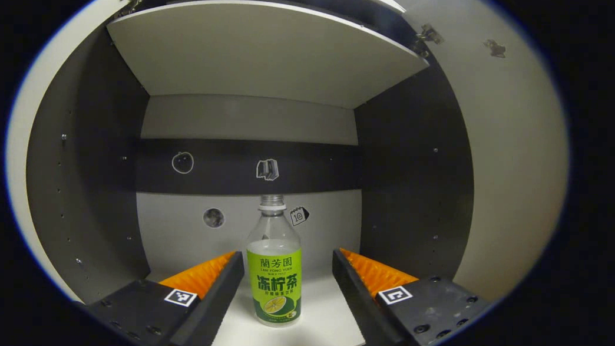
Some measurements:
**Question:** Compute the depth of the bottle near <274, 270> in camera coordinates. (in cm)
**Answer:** about 17.6 cm

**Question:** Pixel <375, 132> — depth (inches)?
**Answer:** about 15.8 in

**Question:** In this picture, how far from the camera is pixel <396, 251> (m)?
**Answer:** about 0.329 m

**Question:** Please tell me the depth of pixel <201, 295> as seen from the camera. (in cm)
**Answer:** about 7.6 cm

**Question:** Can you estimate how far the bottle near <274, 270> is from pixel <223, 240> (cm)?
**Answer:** about 17.7 cm

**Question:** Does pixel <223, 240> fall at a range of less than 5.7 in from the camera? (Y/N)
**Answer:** N

